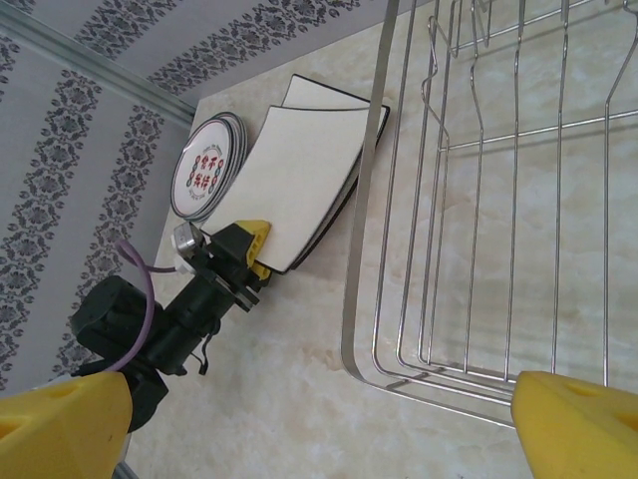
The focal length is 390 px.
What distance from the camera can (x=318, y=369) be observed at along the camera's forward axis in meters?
0.43

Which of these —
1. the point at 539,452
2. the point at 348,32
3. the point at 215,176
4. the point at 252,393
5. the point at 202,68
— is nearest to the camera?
the point at 539,452

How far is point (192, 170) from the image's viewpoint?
2.306ft

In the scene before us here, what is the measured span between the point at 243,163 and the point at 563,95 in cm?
42.8

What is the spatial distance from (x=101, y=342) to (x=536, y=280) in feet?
1.28

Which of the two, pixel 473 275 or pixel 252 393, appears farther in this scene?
pixel 252 393

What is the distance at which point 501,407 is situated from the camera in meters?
0.30

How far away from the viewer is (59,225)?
0.73 meters

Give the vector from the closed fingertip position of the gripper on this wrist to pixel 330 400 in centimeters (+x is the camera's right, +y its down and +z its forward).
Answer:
(1.1, 13.0, 31.9)

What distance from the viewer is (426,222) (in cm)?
39.0

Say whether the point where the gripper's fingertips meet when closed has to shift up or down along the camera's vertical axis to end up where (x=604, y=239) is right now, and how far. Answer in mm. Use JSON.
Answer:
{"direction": "up", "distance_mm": 38}

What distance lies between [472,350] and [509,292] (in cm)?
5.8

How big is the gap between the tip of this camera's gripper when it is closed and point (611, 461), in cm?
5.6

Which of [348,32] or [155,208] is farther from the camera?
[155,208]

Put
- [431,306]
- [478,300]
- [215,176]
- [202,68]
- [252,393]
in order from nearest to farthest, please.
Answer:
1. [478,300]
2. [431,306]
3. [252,393]
4. [215,176]
5. [202,68]

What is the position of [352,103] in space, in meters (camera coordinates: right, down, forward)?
(0.041, -0.175, 0.487)

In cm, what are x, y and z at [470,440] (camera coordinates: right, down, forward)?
(12.0, 15.7, 31.0)

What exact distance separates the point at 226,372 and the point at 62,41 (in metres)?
0.65

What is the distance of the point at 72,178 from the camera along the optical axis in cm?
73.8

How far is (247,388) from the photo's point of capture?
0.50 metres

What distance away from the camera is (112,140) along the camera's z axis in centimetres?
78.4

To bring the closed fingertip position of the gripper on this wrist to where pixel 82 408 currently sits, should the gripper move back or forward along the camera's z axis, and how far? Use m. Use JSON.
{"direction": "back", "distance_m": 0.017}

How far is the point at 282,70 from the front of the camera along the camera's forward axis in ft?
2.10

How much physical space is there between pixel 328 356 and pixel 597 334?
249 mm

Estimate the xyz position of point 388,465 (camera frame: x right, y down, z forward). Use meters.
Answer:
(0.062, 0.200, 0.351)

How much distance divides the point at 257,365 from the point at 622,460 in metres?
0.47

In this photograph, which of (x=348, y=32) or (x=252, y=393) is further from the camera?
(x=348, y=32)
